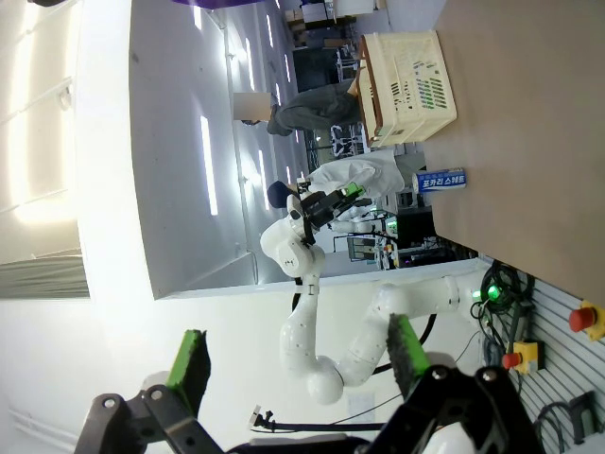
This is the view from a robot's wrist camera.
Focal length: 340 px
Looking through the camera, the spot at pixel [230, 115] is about 373 centimetres away.
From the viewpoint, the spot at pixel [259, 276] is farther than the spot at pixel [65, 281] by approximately 162 centimetres.
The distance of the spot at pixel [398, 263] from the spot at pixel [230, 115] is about 251 centimetres.
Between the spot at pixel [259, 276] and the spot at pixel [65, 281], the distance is 224 centimetres.
